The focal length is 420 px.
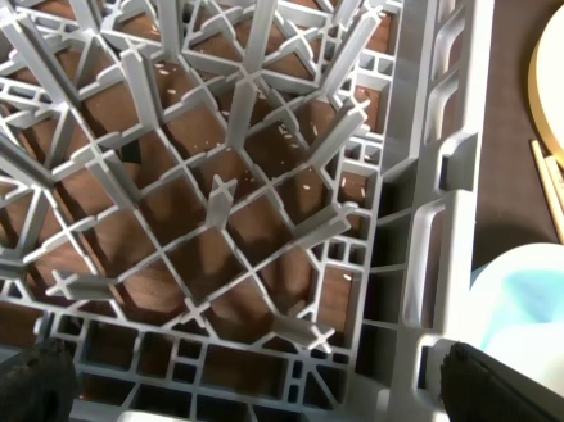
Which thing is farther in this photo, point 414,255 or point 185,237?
point 185,237

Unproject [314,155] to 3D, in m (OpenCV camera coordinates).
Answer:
(0.019, -0.034, 0.257)

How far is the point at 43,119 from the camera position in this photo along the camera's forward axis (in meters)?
0.250

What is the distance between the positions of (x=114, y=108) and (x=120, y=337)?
0.471 ft

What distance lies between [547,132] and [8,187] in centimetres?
36.4

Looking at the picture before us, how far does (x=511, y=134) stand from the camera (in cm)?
31.7

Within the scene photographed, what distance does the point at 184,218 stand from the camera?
25.8 centimetres

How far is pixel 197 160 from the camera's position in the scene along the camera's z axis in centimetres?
25.6

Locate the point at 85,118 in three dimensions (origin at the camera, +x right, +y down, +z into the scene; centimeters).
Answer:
(-12.5, -5.9, 25.8)

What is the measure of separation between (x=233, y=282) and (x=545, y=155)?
24.8 centimetres

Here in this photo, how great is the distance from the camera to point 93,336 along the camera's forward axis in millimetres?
232

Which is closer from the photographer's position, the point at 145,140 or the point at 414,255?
the point at 414,255

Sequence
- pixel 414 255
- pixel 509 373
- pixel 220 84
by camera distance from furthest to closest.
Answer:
pixel 220 84 > pixel 414 255 > pixel 509 373

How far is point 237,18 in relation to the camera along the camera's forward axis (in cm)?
28.3

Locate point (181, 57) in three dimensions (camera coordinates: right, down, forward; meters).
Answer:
(-0.066, -0.101, 0.269)

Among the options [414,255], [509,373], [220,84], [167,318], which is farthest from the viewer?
[220,84]

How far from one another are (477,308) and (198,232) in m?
0.164

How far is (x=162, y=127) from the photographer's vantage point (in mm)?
263

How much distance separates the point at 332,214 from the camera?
8.02 inches

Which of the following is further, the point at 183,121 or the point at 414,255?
the point at 183,121

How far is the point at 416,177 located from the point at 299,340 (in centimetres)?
11.1

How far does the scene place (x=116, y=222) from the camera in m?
0.250

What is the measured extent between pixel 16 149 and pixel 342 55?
18.2 centimetres
